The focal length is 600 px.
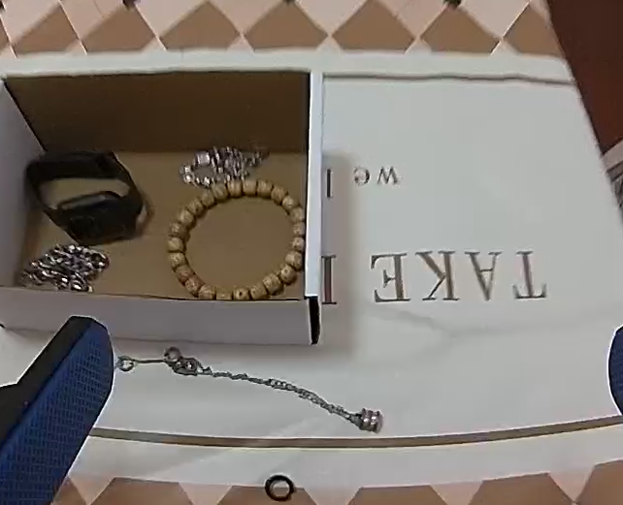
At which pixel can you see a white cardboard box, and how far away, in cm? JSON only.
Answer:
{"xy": [171, 323], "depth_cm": 27.1}

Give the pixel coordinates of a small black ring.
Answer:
[279, 488]

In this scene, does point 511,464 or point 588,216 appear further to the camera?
point 588,216

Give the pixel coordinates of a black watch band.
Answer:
[88,206]

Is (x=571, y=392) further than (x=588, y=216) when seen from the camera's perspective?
No

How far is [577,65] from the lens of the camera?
3.096 feet

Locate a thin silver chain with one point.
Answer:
[258, 381]

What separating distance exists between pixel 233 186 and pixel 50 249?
112 mm

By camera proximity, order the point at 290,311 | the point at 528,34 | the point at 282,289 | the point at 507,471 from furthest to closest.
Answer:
the point at 528,34 → the point at 282,289 → the point at 507,471 → the point at 290,311

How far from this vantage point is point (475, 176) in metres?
0.342

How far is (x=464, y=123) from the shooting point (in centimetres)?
35.7

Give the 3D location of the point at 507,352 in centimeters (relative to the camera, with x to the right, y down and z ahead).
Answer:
(10.0, 5.4, 29.9)

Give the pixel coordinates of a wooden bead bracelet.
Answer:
[236,237]

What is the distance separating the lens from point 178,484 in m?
0.275

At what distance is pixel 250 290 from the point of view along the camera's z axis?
308 millimetres

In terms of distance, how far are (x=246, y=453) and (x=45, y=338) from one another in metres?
0.124

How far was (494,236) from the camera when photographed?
32.5cm

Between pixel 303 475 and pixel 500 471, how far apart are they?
0.096 m

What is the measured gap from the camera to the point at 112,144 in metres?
0.340

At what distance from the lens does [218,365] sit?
0.983ft

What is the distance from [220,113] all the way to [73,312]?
5.20 inches

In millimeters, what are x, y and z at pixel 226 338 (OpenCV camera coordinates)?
(-42, 43, 294)
